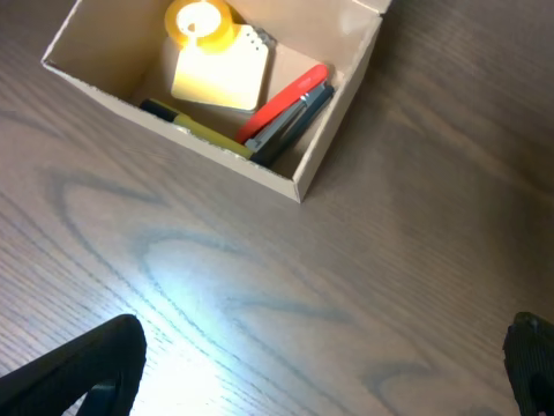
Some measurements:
From the camera's view, which way should the gripper move to reach the yellow tape roll near (x=200, y=24): left or right?
1) left 2) right
Answer: 1) left
Would the box near (x=110, y=52) appear on the right or left if this photo were shown unmirrored?
1) right 2) left
Answer: 2) left
